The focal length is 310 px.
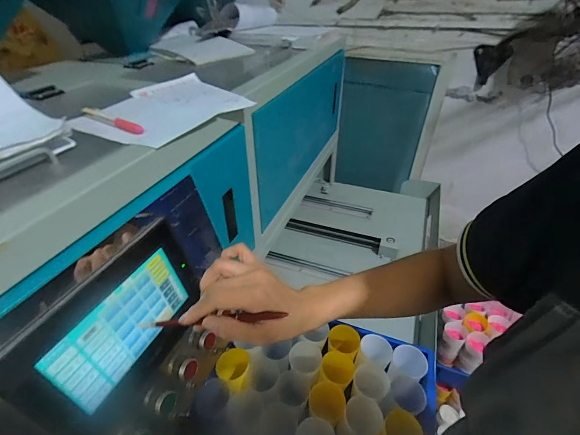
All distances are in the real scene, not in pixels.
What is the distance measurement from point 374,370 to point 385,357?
0.03 m

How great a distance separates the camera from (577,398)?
17.4 cm

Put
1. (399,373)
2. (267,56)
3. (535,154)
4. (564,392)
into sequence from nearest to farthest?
(564,392) → (399,373) → (267,56) → (535,154)

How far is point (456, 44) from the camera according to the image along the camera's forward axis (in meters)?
1.27

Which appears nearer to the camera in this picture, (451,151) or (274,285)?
(274,285)

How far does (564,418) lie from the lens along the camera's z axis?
6.95 inches

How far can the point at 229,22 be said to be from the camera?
0.86m

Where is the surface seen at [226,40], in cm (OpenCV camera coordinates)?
(-16.9, -47.1, 82.4)

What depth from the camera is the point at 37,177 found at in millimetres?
325

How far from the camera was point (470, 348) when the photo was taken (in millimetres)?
893

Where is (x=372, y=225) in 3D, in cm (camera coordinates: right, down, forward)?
(35.3, 3.3, 132.9)

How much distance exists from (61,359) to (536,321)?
0.37 meters

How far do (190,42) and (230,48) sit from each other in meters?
0.12

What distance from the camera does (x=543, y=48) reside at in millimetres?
1040

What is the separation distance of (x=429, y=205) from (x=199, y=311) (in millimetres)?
1157

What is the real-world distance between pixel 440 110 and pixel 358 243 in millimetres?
796

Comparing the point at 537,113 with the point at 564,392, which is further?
the point at 537,113

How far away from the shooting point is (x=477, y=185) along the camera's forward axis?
1646 mm

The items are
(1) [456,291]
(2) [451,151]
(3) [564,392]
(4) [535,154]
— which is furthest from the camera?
(2) [451,151]

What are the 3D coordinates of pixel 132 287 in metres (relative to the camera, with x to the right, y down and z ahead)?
(-0.169, 0.075, 0.332)

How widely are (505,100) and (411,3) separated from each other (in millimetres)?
574

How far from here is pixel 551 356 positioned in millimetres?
188

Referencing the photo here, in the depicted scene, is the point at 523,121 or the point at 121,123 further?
the point at 523,121
